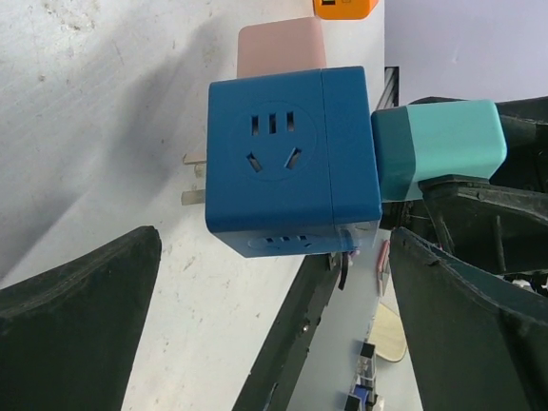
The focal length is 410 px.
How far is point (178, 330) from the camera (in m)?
0.24
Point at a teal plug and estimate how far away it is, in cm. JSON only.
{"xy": [436, 139], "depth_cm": 14.3}
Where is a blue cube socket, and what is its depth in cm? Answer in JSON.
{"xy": [293, 201], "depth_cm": 13.3}
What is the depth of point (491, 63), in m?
0.66
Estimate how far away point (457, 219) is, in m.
0.17
